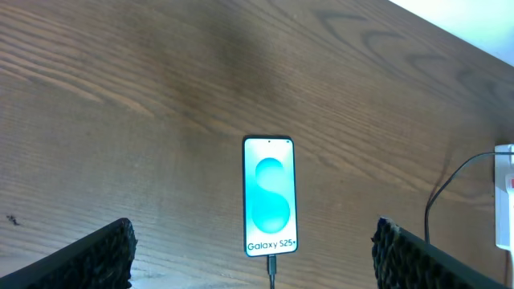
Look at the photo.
approx. length of the phone: 15.9cm.
width of the phone: 7.3cm.
